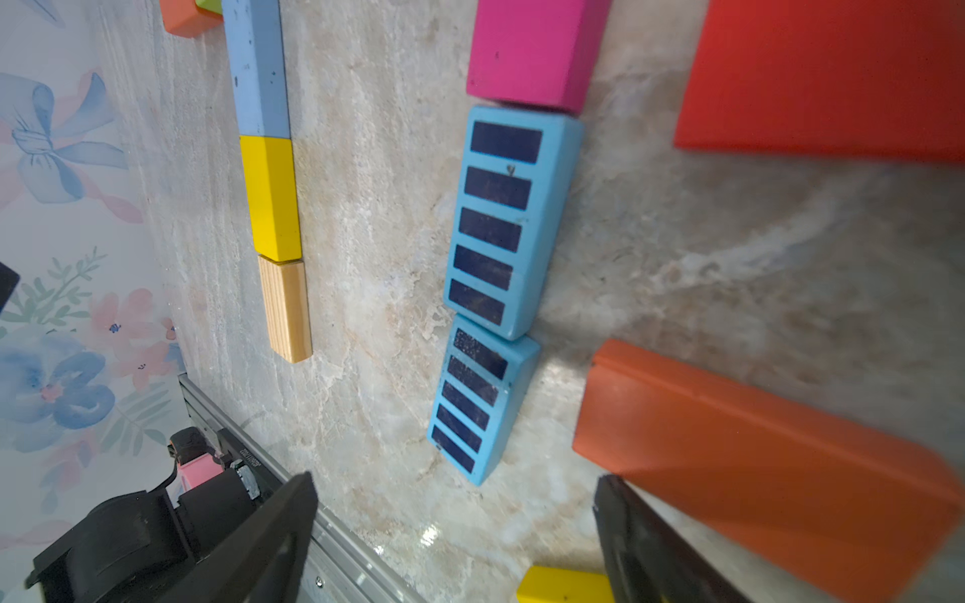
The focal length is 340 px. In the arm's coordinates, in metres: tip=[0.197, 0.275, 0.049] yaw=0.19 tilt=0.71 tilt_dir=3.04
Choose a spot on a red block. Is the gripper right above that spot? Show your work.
Red block: pixel (819, 76)
Where the gripper would land: (530, 427)
Gap right in the image ≈ 0.054 m
Gap up in the image ≈ 0.091 m
Image right, in the arm's axes = (cos(yaw), sin(yaw)) = (cos(0.19), sin(0.19)) = (0.982, 0.189)
Image up, in the arm's axes = (-sin(yaw), cos(yaw)) = (-0.189, 0.982)
Move = gap right * image right + gap up * image up = 0.054 * (0.982, 0.189) + 0.091 * (-0.189, 0.982) = (0.036, 0.100) m
Target = tip + move = (0.197, 0.275) + (0.036, 0.100) = (0.233, 0.375) m
Length of the move = sqrt(0.036^2 + 0.100^2) = 0.106 m
Lined up (within 0.02 m)? 0.106 >= 0.02, so no
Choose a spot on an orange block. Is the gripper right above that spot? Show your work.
Orange block: pixel (829, 495)
Where the gripper would land: (530, 427)
Gap right in the image ≈ 0.070 m
Gap up in the image ≈ 0.024 m (measured parallel to the ground, though from here the point appears below the landing spot)
Image right, in the arm's axes = (cos(yaw), sin(yaw)) = (cos(0.19), sin(0.19)) = (0.982, 0.189)
Image up, in the arm's axes = (-sin(yaw), cos(yaw)) = (-0.189, 0.982)
Move = gap right * image right + gap up * image up = 0.070 * (0.982, 0.189) + 0.024 * (-0.189, 0.982) = (0.064, 0.037) m
Target = tip + move = (0.197, 0.275) + (0.064, 0.037) = (0.261, 0.312) m
Length of the move = sqrt(0.064^2 + 0.037^2) = 0.074 m
Lined up (within 0.02 m)? 0.074 >= 0.02, so no
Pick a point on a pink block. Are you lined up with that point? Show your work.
Pink block: pixel (534, 38)
Where the gripper would land: (530, 427)
Gap right in the image ≈ 0.004 m
Gap up in the image ≈ 0.108 m
Image right, in the arm's axes = (cos(yaw), sin(yaw)) = (cos(0.19), sin(0.19)) = (0.982, 0.189)
Image up, in the arm's axes = (-sin(yaw), cos(yaw)) = (-0.189, 0.982)
Move = gap right * image right + gap up * image up = 0.004 * (0.982, 0.189) + 0.108 * (-0.189, 0.982) = (-0.016, 0.107) m
Target = tip + move = (0.197, 0.275) + (-0.016, 0.107) = (0.181, 0.382) m
Length of the move = sqrt((-0.016)^2 + 0.107^2) = 0.108 m
Lined up (within 0.02 m)? 0.108 >= 0.02, so no
